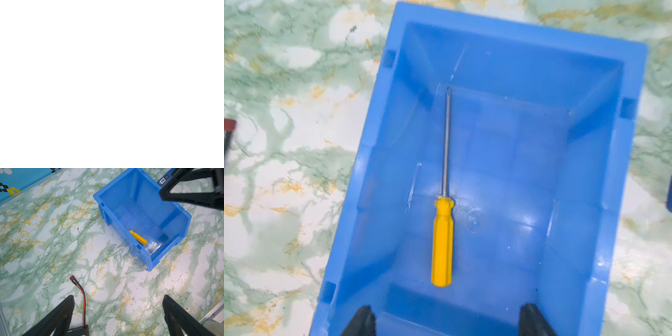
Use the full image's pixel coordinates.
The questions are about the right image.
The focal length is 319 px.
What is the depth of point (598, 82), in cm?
21.3
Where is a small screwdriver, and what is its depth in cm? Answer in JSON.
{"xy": [443, 209], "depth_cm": 27.6}
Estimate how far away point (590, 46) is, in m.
0.186
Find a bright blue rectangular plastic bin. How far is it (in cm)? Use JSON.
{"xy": [588, 209], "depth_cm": 19.3}
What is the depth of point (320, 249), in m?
0.306
